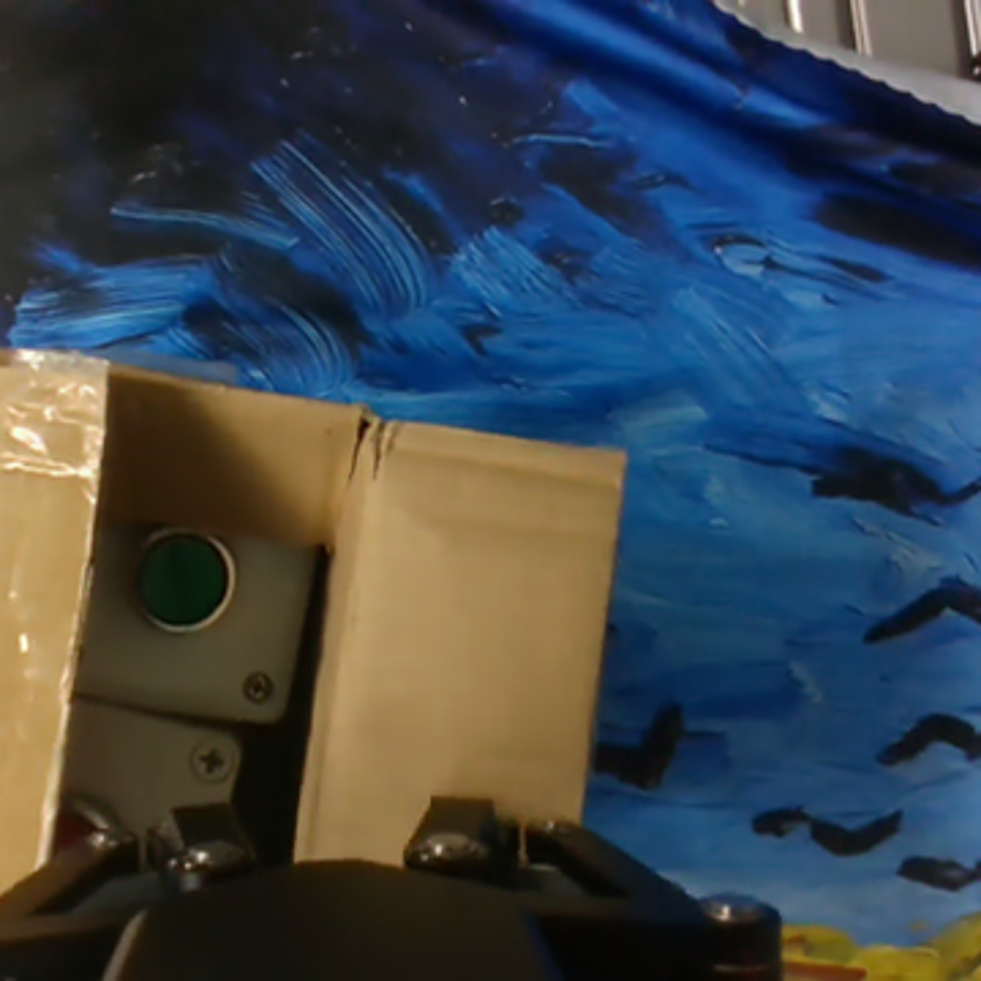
- Quick one: is the green button under 1 centimetre wide? Return a boolean.
= false
- Which one is farther, camera-wise: the green button or the box?
= green button
